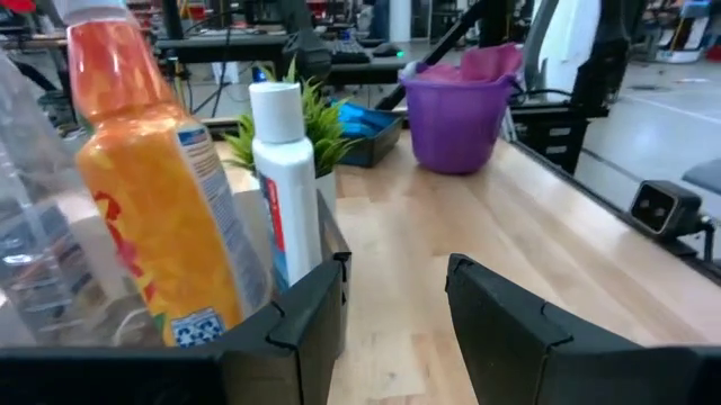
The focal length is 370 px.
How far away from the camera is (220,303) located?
0.693 ft

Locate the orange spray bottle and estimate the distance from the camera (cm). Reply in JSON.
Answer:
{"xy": [148, 214], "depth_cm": 19.1}

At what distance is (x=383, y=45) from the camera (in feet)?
4.339

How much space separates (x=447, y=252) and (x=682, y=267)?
21.3 cm

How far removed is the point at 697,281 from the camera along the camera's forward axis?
0.315 meters

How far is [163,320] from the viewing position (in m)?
0.206

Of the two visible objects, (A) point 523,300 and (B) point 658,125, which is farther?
(B) point 658,125

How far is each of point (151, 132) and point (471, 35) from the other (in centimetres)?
66.7

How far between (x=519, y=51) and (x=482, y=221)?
10.18 inches

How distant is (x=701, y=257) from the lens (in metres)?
0.340

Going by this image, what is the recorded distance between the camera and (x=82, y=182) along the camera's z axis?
19.7 centimetres

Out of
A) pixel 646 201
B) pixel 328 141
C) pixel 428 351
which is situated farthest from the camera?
pixel 646 201

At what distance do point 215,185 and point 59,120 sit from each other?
4665mm

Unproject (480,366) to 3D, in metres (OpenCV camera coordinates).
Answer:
(0.027, 0.037, 0.083)

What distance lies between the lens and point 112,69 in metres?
0.188

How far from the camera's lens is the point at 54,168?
188 millimetres

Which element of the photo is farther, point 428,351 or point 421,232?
point 421,232

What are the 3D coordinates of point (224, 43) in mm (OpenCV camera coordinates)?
(-420, -494, 1097)
